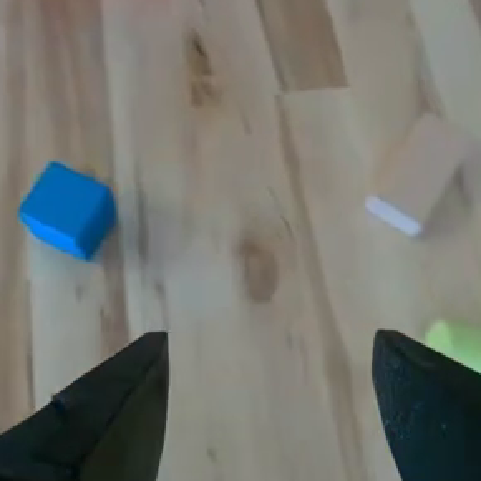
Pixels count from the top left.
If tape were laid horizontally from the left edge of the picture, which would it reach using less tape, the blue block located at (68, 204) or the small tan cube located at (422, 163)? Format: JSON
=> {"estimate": "the blue block"}
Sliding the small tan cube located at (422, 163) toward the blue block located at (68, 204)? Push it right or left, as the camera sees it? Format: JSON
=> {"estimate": "left"}
